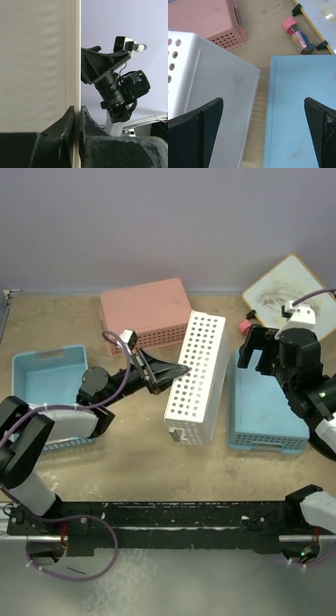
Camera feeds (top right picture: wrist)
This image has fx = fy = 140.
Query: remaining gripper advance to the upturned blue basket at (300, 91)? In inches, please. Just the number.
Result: 4.0
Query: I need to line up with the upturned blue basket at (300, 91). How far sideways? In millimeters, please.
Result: 83 right
